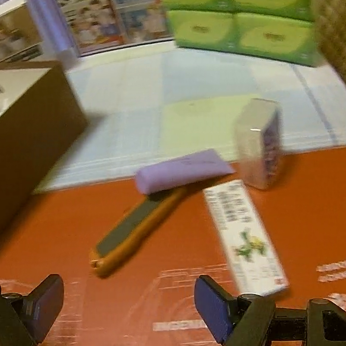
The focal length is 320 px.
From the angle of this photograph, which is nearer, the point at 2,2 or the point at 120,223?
the point at 120,223

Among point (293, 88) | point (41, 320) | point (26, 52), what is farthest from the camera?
point (26, 52)

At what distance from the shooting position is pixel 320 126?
391mm

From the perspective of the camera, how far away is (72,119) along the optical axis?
45.0 centimetres

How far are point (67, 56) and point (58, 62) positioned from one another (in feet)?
0.863

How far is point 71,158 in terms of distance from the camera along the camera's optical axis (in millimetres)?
439

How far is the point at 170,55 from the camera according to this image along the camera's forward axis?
584mm

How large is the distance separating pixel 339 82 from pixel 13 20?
0.569 m

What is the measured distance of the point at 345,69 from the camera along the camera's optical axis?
0.678m

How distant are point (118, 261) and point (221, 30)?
41.6 cm

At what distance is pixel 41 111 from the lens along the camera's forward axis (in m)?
0.390

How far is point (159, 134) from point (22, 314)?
0.366 m

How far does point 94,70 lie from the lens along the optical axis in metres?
0.606

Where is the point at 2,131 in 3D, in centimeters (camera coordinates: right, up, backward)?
(-19.9, 5.3, -34.2)

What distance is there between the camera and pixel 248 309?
0.286 feet

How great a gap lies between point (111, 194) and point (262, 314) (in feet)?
1.042

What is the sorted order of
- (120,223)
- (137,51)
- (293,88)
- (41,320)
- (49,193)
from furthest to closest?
(137,51) → (293,88) → (49,193) → (120,223) → (41,320)

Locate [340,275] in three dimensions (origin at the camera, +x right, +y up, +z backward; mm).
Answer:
(159, -90, -261)

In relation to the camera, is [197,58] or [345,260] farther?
[197,58]

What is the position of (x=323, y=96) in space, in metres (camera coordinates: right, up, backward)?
(0.223, 0.115, -0.430)

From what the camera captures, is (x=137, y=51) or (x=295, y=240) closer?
(x=295, y=240)

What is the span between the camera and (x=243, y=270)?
0.260m

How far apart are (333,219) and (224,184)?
12.2 centimetres
